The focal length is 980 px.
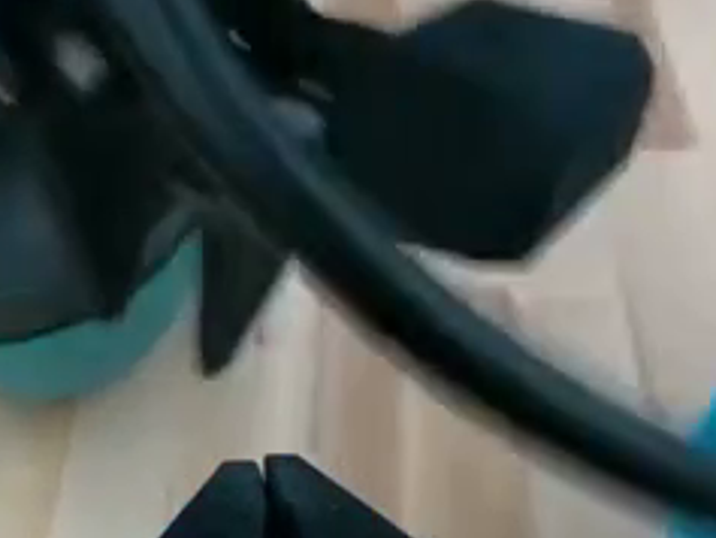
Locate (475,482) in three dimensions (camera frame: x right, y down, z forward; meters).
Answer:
(0.041, 0.078, 0.367)

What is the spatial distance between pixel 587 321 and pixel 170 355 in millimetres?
170

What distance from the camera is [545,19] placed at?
0.195 meters

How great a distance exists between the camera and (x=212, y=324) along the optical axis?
237 millimetres

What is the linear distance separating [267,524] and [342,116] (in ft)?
0.337

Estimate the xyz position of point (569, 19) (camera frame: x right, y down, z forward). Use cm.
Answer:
(3.8, -4.6, 19.7)

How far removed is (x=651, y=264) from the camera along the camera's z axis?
1.440 feet

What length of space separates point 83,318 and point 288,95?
16.4 cm

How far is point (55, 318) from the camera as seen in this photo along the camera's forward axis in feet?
1.053

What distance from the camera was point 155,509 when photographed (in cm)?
35.7

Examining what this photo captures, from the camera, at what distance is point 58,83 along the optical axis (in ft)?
0.478

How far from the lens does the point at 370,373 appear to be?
0.401 metres

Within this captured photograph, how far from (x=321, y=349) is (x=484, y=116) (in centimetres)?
25.4

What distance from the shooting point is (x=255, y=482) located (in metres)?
0.097

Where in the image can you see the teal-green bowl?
(37, 367)
